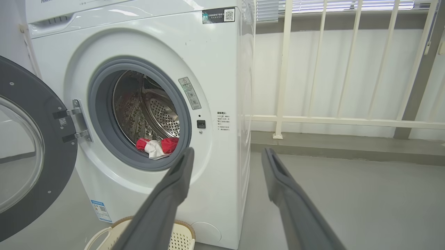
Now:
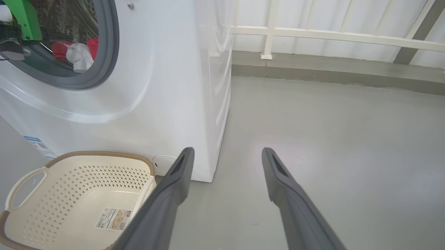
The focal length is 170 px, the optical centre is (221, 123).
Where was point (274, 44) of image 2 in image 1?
[283, 126]
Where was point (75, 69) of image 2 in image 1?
[150, 157]
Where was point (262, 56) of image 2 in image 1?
[274, 136]
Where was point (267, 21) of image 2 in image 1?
[276, 111]
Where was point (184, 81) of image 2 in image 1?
[225, 170]
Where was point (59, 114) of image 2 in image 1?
[131, 186]
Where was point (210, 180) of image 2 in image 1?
[236, 247]
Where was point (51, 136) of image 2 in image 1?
[115, 202]
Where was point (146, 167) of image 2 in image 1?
[188, 232]
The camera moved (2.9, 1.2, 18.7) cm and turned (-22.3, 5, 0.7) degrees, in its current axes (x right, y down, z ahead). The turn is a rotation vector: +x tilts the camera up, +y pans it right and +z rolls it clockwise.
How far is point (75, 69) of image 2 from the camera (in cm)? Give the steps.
Match in image 1: (150, 157)
Lens distortion: too large to triangulate
Estimated depth ≈ 35.4 cm
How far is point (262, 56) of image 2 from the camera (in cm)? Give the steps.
Match in image 1: (274, 136)
Lens distortion: small
Without the rotation = (274, 136) rotated by (22.3, -5, -0.7) degrees = (260, 68)
Shift in y = 68 - 56 = 12 px
Pixels from centre = 68 - 123 = -55 px
Depth = (focal length × move down - pixels from centre × move ahead) / shift = (170 × 1.2 - (-55) × 18.7) / 12 = (204 - (-1028.5)) / 12 = 1232.5 / 12 = 102.7 cm
